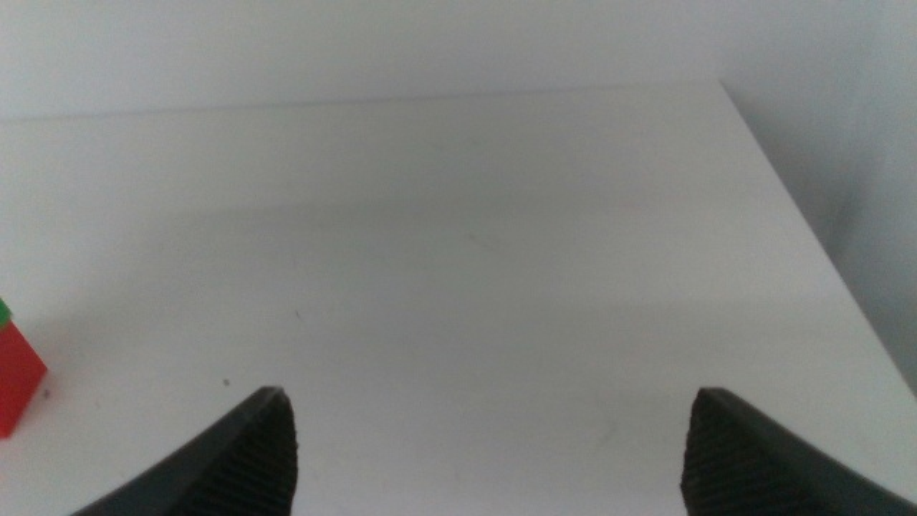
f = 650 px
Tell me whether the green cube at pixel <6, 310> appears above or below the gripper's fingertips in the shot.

In the shot, the green cube at pixel <6, 310> is above the gripper's fingertips.

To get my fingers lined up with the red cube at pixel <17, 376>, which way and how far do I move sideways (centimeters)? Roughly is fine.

For the red cube at pixel <17, 376>: 25 cm left.

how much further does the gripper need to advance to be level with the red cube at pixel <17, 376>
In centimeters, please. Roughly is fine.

The red cube at pixel <17, 376> is 22 cm ahead.

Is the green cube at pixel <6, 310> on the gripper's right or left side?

Left for the green cube at pixel <6, 310>.

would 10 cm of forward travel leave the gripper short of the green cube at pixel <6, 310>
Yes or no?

yes

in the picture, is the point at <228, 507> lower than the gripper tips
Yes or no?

Yes.

